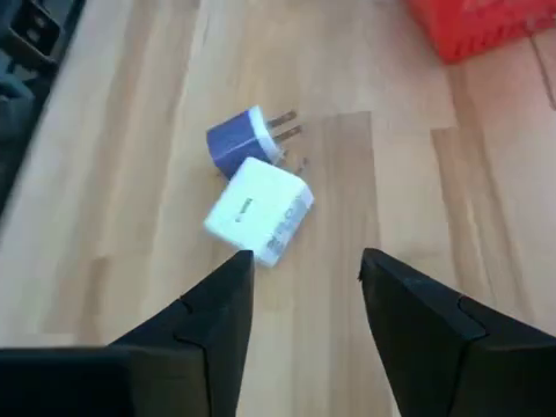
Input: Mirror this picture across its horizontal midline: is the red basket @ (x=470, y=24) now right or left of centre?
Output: right
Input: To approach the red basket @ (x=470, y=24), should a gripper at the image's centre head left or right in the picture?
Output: right
